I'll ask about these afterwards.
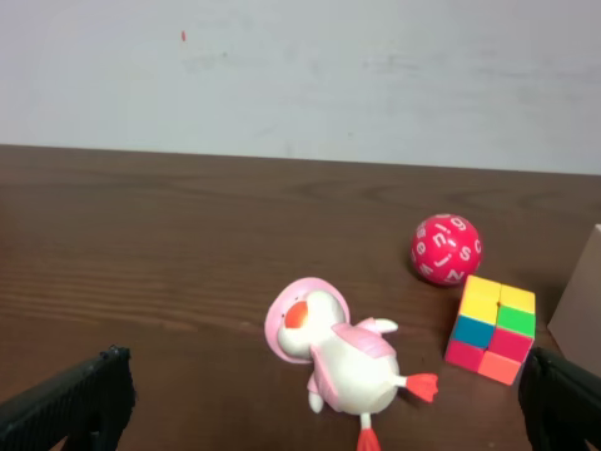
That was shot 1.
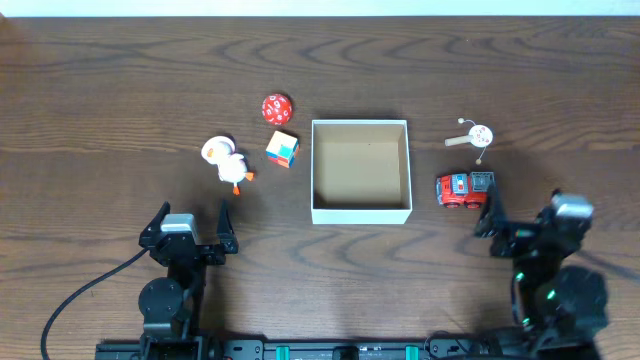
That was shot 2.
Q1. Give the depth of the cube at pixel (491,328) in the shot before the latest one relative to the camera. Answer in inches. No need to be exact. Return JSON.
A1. {"value_in": 10}

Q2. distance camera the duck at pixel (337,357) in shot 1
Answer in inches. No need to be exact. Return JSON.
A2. {"value_in": 10}

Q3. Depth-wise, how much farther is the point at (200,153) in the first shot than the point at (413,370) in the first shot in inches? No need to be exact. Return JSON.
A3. {"value_in": 13}

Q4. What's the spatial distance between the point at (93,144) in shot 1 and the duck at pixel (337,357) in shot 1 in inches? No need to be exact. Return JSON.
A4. {"value_in": 21}

